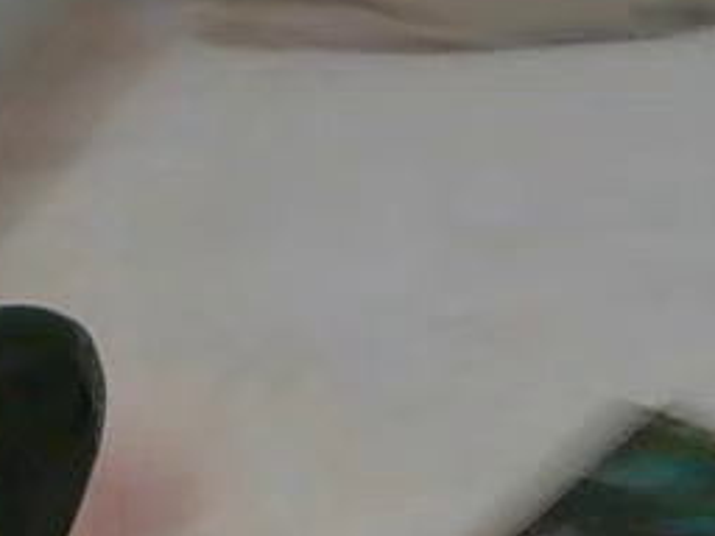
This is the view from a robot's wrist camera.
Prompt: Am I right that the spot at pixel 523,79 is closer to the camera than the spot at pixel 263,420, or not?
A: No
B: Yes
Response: A: No

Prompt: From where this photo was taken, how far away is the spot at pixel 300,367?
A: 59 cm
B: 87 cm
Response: A: 59 cm

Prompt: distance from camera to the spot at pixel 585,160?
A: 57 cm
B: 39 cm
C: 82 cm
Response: C: 82 cm

